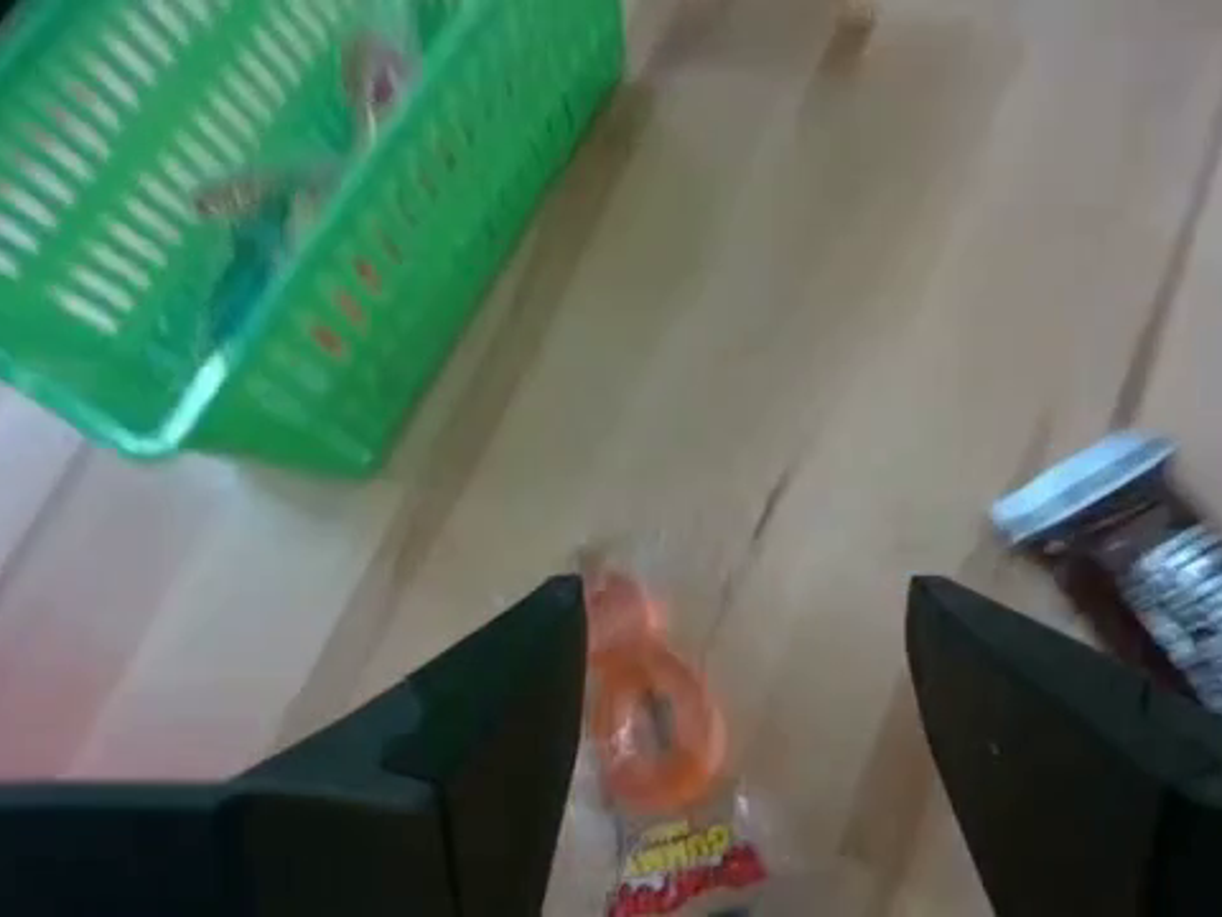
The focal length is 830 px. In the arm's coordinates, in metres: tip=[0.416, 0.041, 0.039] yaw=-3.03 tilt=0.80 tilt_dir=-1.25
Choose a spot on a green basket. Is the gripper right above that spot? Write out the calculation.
Green basket: at (36, 245)
Where the gripper would land: (782, 670)
Offset right in the picture ≈ -0.164 m
Offset up in the picture ≈ 0.098 m
Picture right, in the arm's axes = (cos(yaw), sin(yaw)) = (cos(-3.03), sin(-3.03)) = (-0.994, -0.111)
Picture up, in the arm's axes = (-sin(yaw), cos(yaw)) = (0.111, -0.994)
Move = offset right · picture right + offset up · picture up = -0.164 · (-0.994, -0.111) + 0.098 · (0.111, -0.994) = (0.174, -0.079) m
Target = tip + move = (0.416, 0.041) + (0.174, -0.079) = (0.590, -0.038) m
Length of the move = √(0.174² + (-0.079)²) = 0.191 m
Lined up (within 0.02 m)? 0.191 ≥ 0.02, so no
